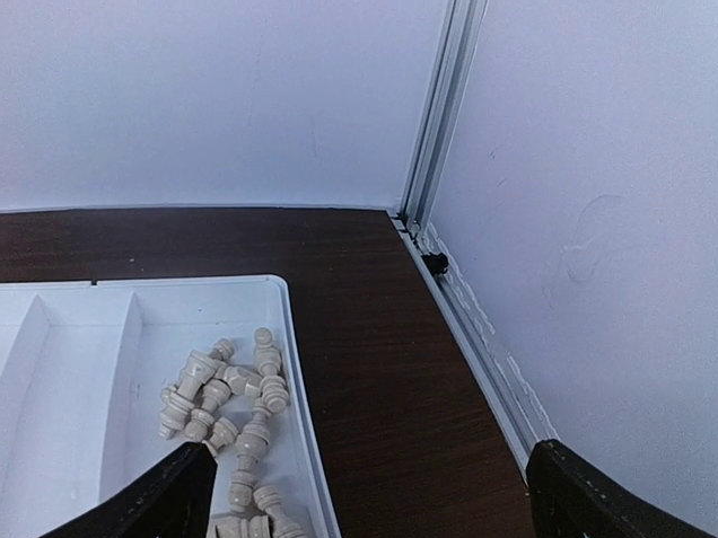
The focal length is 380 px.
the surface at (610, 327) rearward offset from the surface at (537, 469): 12.7 centimetres
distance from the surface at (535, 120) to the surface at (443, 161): 16.3 centimetres
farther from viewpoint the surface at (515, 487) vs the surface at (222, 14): The surface at (222, 14)
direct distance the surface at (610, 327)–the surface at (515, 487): 12.2 centimetres
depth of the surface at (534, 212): 29.5 centimetres
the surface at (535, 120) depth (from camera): 28.6 centimetres
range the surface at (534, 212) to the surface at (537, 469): 24.9 centimetres
